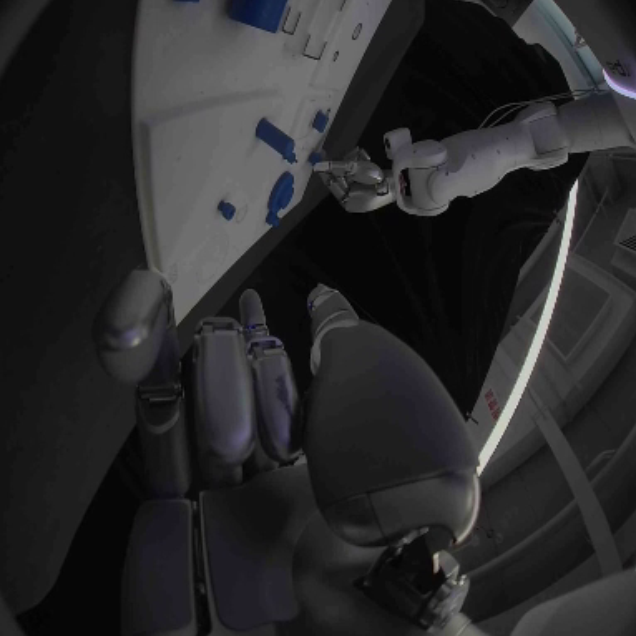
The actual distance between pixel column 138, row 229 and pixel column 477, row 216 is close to 110.0 cm.
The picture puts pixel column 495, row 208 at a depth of 80.3 cm.
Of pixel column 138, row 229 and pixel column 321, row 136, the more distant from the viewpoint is pixel column 321, row 136.
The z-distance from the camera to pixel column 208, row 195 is 16.9 cm.
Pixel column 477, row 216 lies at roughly 79.6 cm from the camera.
